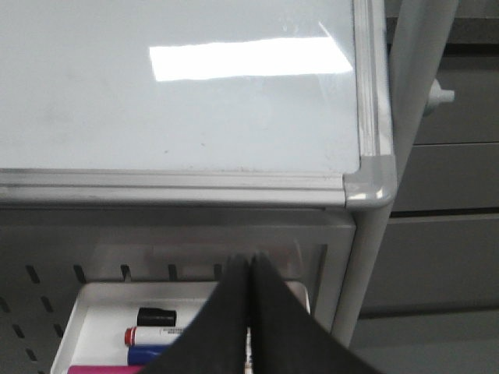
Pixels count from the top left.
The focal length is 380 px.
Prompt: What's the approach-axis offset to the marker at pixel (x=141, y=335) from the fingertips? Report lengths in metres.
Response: 0.155

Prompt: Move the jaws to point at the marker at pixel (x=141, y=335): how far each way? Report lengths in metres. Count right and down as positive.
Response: -0.090, 0.162

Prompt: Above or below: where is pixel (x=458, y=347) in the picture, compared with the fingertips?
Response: below

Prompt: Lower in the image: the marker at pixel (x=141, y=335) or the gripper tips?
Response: the marker at pixel (x=141, y=335)

